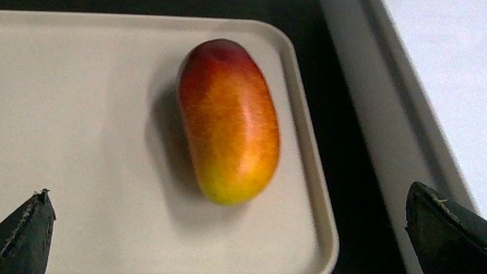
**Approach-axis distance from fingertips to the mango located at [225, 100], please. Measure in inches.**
5.9

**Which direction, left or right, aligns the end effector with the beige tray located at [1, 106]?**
left

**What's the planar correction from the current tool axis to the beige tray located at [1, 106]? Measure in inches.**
left by 5.6, down by 3.8

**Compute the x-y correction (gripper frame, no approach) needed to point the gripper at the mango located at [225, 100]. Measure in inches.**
right by 0.6, down by 2.5

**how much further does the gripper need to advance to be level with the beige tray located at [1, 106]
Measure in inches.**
7.8

